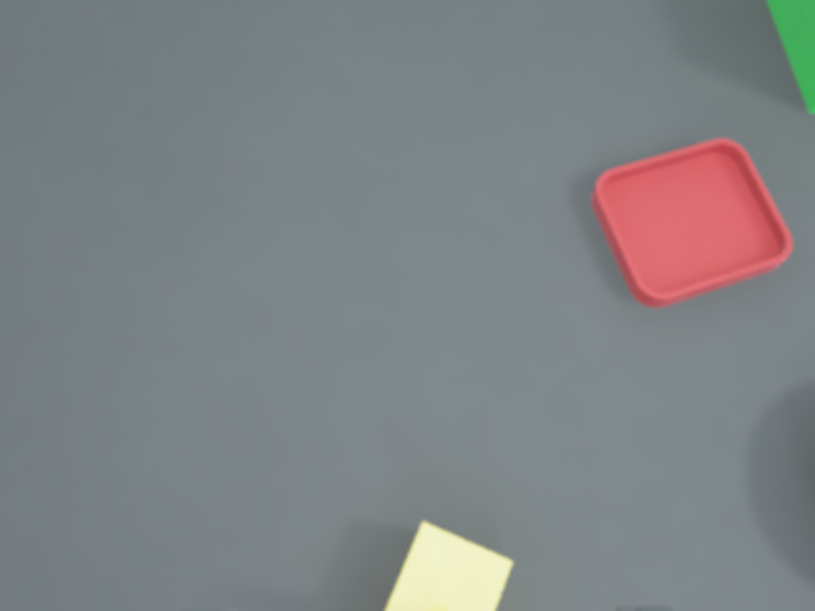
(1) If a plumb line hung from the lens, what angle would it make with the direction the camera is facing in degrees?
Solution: 20
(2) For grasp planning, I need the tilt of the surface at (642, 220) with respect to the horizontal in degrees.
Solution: 0
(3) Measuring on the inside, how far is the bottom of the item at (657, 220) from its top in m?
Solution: 0.008
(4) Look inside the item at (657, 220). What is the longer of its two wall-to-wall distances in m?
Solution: 0.067
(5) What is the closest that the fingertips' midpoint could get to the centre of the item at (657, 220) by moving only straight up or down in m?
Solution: 0.204
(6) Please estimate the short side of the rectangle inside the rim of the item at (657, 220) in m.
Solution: 0.056
